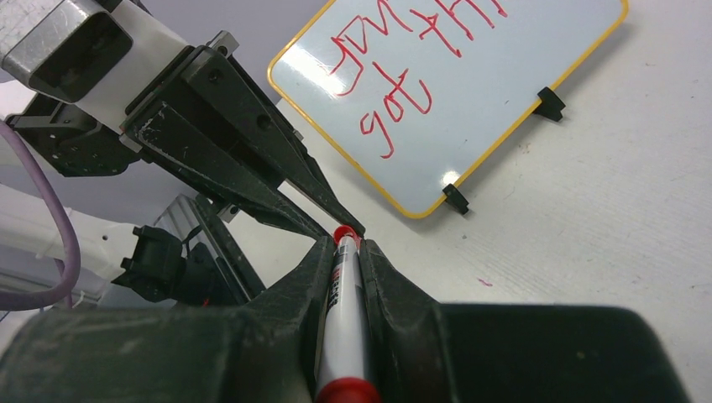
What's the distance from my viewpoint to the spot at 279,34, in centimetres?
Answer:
The depth is 77.0 cm.
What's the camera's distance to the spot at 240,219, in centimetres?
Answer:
Looks like 64.9 cm.
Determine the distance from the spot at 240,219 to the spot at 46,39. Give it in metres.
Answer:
I'd say 0.531 m.
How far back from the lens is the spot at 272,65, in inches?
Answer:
Looks like 18.4 in.
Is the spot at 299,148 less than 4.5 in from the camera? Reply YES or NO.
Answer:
NO
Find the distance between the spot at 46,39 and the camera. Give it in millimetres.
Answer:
Around 133 mm.
